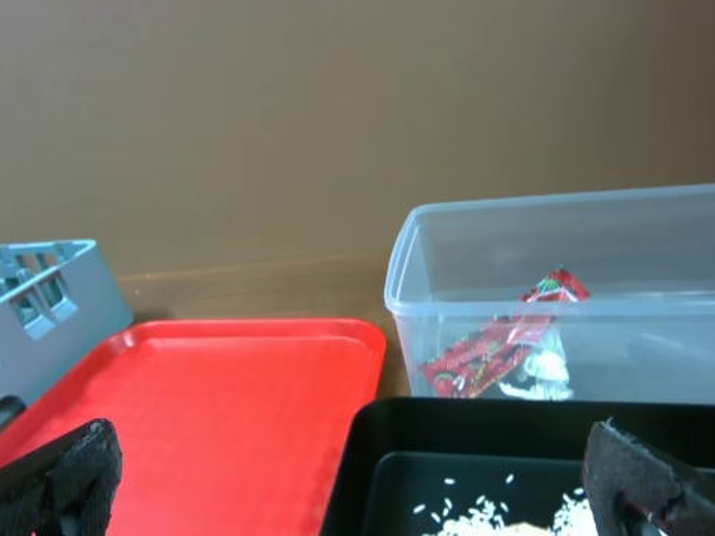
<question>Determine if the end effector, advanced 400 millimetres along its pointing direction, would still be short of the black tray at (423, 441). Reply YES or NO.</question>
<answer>NO</answer>
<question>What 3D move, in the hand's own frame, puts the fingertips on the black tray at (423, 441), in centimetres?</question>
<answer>Right by 4.7 centimetres, then down by 16.6 centimetres, then forward by 17.1 centimetres</answer>
